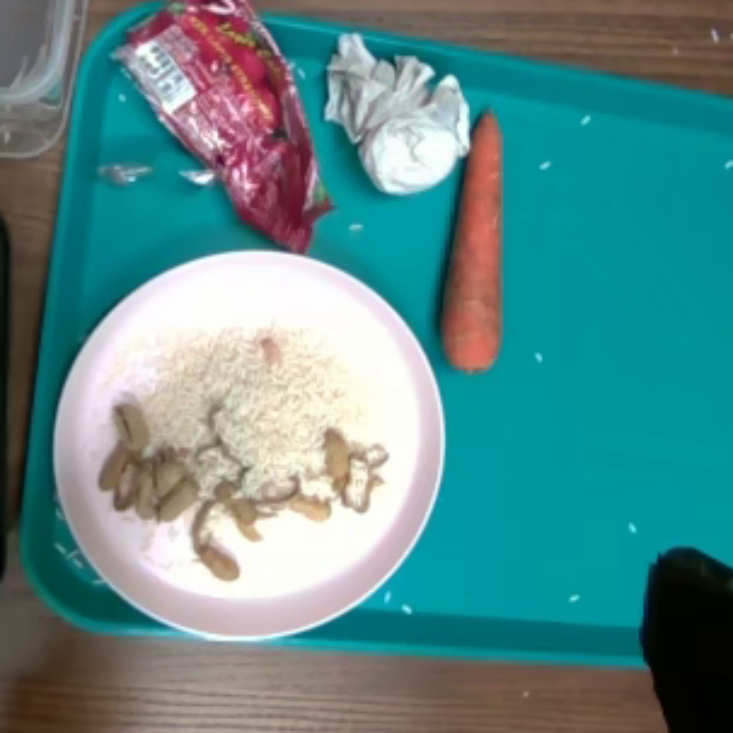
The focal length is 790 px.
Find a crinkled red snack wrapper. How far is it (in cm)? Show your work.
Pixel: (204, 59)
Endpoints: (164, 6), (319, 213)
Size in the image = √((319 − 164)² + (213 − 6)²) = 259 px
Real size ≈ 11.9 cm
Distance = focal length × real size ÷ size in the image = 790 × 11.9 ÷ 259 = 36.3 cm
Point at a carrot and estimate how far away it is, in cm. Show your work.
Pixel: (472, 296)
Endpoints: (472, 134), (472, 371)
Size in the image = 371 − 134 = 237 px
Real size ≈ 11.9 cm
Distance = focal length × real size ÷ size in the image = 790 × 11.9 ÷ 237 = 39.7 cm
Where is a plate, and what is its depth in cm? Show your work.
Pixel: (315, 564)
Endpoints: (54, 445), (443, 445)
Size in the image = 443 − 54 = 389 px
Real size ≈ 18.8 cm
Distance = focal length × real size ÷ size in the image = 790 × 18.8 ÷ 389 = 38.2 cm
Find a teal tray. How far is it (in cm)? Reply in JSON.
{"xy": [635, 431], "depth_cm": 42.2}
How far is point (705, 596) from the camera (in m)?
0.08
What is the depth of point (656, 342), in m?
0.42
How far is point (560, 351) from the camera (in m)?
0.41
